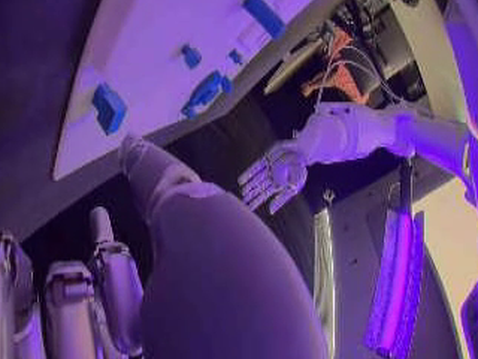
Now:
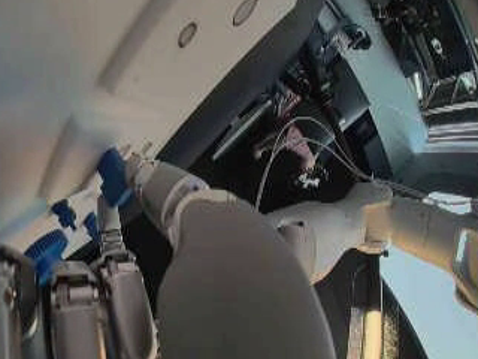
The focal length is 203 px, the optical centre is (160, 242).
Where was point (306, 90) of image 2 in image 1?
[353, 30]
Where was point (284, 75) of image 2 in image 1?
[334, 16]
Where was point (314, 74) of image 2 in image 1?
[358, 17]
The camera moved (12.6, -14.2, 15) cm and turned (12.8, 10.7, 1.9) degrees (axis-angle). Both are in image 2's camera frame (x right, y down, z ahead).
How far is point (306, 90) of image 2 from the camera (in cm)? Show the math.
In image 1: (353, 30)
Lens distortion: too large to triangulate
Depth by eye ≈ 39.8 cm
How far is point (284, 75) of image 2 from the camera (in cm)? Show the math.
In image 1: (334, 16)
Lens distortion: too large to triangulate
Depth by eye ≈ 43.4 cm
